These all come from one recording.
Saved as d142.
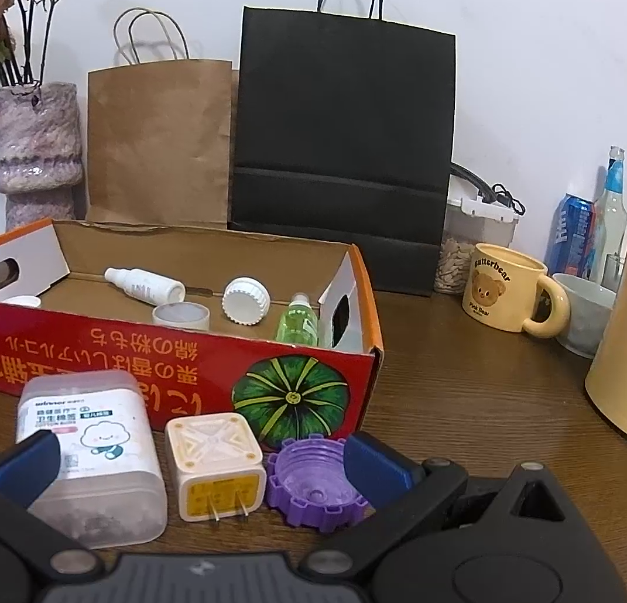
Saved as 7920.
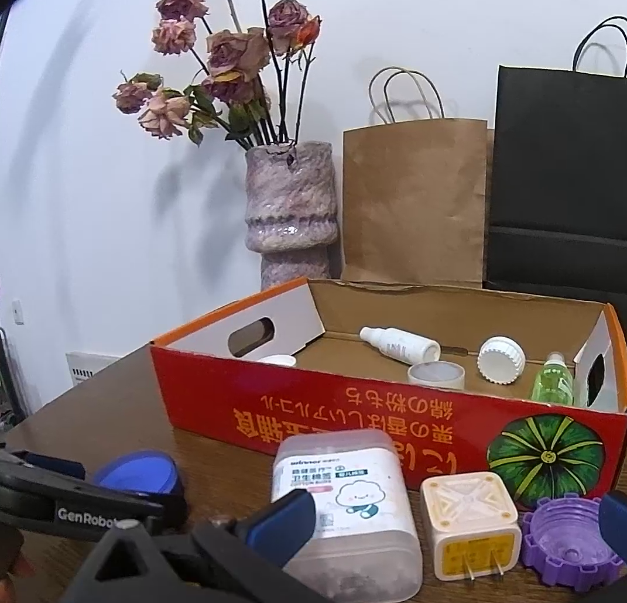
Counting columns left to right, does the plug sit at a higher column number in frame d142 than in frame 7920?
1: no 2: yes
1

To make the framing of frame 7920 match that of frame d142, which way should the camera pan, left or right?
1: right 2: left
1

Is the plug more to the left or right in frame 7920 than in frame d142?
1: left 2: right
2

